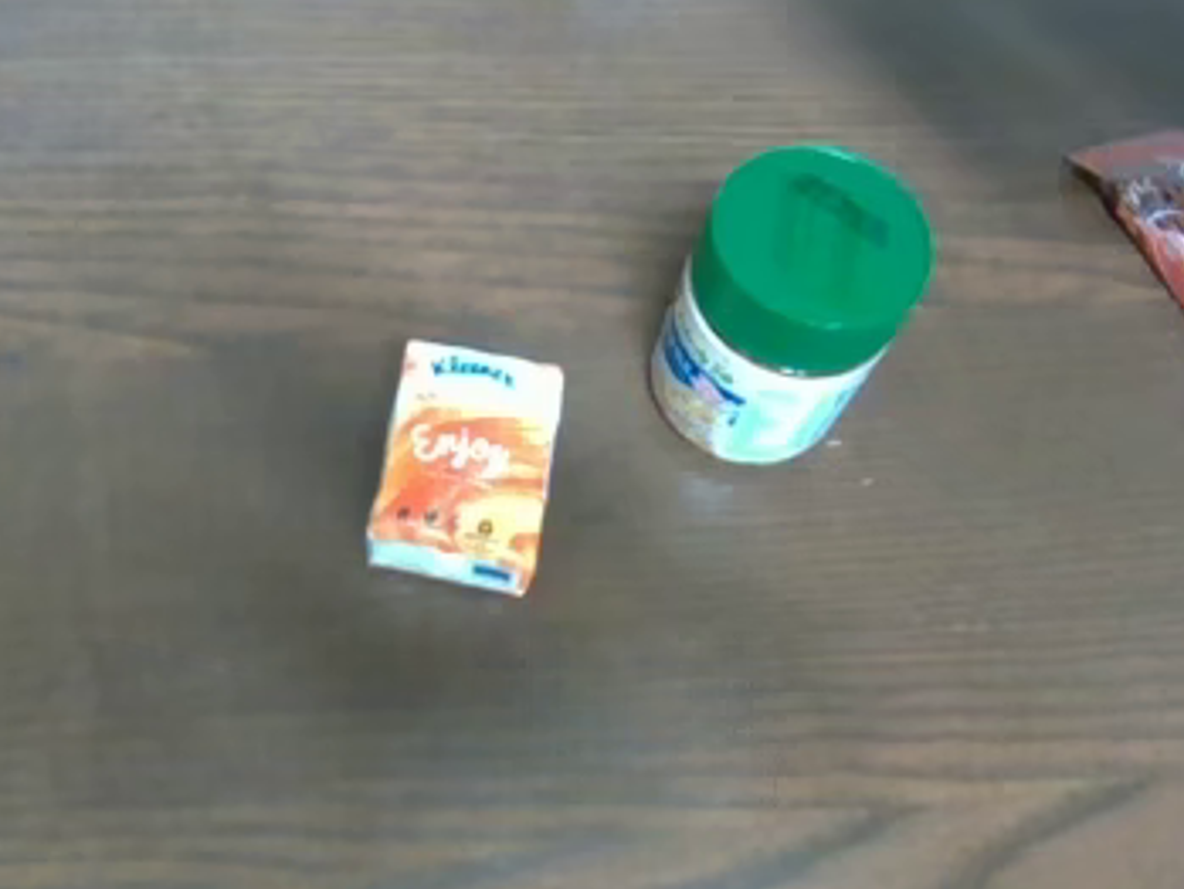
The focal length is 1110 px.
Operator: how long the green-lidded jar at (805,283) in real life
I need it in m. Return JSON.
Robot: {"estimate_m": 0.099}
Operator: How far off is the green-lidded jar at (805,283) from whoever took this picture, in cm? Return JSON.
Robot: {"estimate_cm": 30.9}
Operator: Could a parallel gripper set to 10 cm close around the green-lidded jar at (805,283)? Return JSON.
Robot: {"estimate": true}
